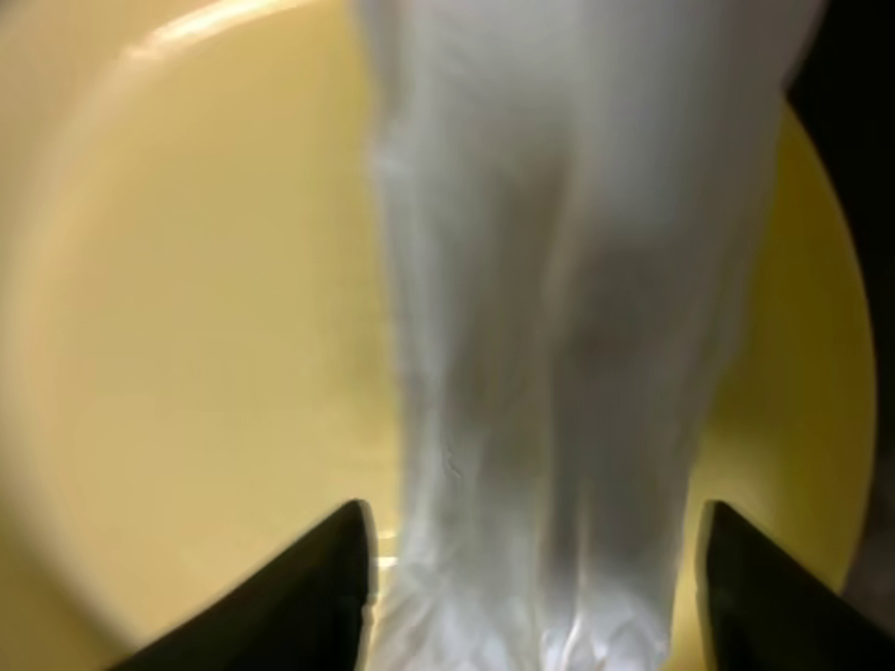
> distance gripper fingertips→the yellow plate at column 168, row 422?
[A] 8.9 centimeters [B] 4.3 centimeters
[A]
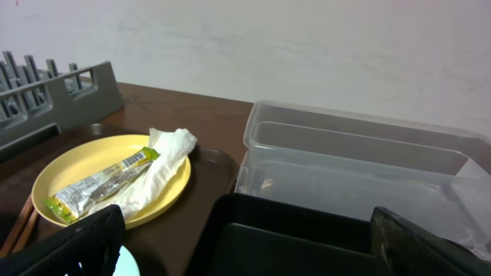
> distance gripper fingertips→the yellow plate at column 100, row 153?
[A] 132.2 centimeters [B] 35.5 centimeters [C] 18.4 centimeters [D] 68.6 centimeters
[B]
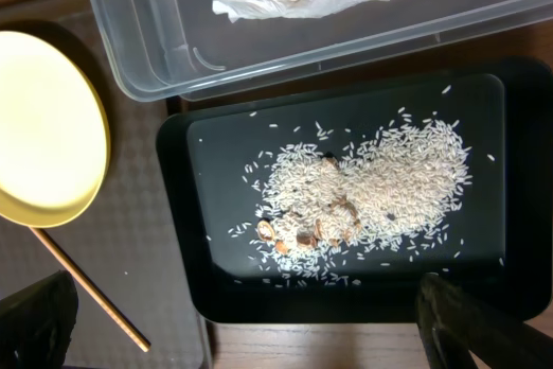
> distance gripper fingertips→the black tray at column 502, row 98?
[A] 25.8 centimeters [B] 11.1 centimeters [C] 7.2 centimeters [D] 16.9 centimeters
[A]
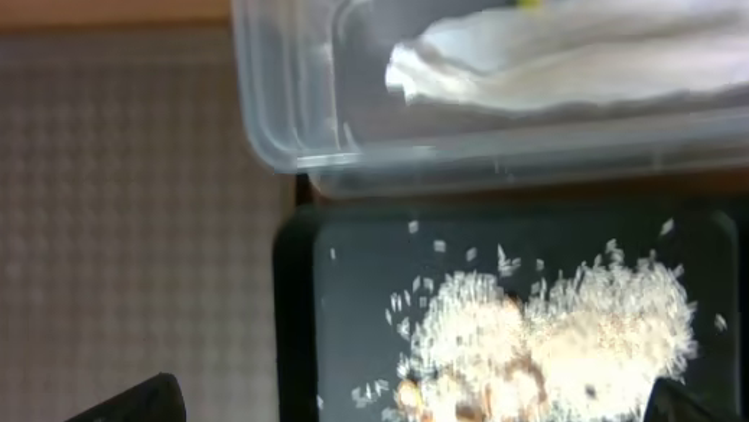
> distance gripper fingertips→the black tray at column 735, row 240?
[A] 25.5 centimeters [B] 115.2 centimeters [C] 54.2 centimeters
[A]
